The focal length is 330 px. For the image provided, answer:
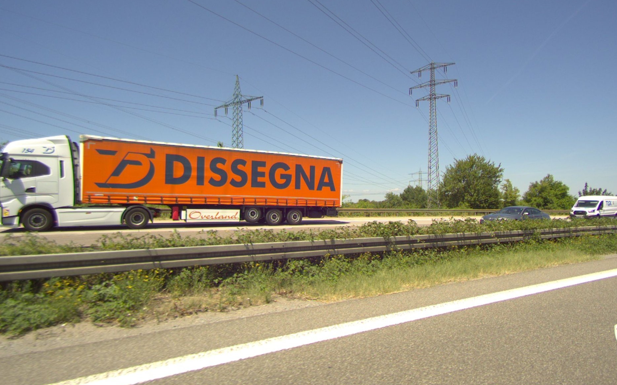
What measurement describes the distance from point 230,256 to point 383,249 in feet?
11.6

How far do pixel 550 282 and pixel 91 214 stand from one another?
54.1ft

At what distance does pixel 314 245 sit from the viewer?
21.0 ft

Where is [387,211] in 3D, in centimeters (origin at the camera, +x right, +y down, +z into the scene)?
(850, 199, 3476)

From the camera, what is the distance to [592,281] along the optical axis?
6.03 meters

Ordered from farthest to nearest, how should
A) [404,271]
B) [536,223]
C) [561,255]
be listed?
[536,223] > [561,255] > [404,271]

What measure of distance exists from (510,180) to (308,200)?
140 ft

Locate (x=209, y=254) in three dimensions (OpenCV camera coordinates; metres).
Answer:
(-1.63, 0.99, 5.39)

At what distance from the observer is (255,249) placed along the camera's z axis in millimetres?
5813

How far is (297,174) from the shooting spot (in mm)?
19362

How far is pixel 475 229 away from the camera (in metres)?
8.39

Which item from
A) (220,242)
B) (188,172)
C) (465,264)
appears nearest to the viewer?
(220,242)

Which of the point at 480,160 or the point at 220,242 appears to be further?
the point at 480,160

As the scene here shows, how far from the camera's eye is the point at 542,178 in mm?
52764

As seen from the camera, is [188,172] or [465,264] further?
[188,172]

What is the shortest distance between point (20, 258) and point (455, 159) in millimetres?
49055

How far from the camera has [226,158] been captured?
17.3 meters

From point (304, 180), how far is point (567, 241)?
12.8 m

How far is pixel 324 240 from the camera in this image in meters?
6.36

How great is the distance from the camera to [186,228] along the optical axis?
15131 mm

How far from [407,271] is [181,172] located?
13192mm

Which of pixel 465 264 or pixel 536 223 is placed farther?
pixel 536 223

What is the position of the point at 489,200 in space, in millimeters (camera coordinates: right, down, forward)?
(24548, 1061, 43639)
